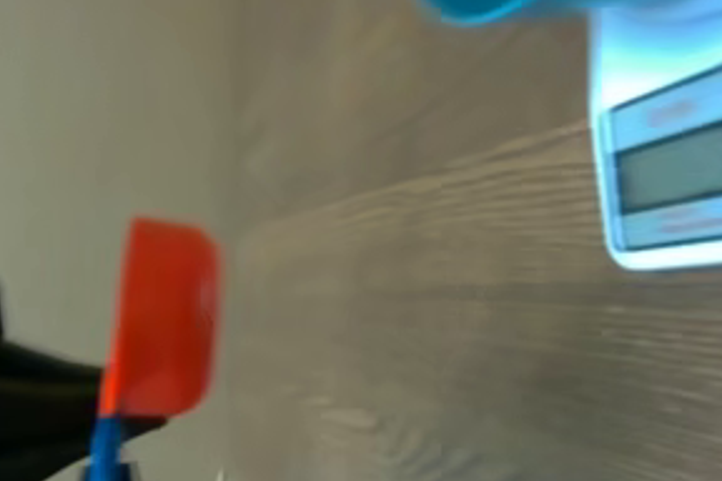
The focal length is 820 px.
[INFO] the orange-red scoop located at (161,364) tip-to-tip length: 57 mm
